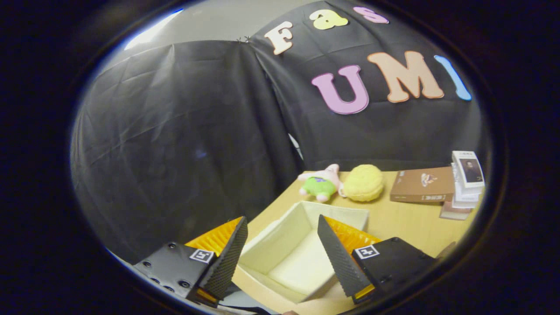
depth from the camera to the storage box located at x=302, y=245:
0.388 metres
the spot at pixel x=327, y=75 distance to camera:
0.657 metres
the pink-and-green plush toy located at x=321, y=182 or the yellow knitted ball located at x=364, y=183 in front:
the yellow knitted ball
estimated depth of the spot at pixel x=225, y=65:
0.664 metres
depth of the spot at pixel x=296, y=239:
0.380 metres
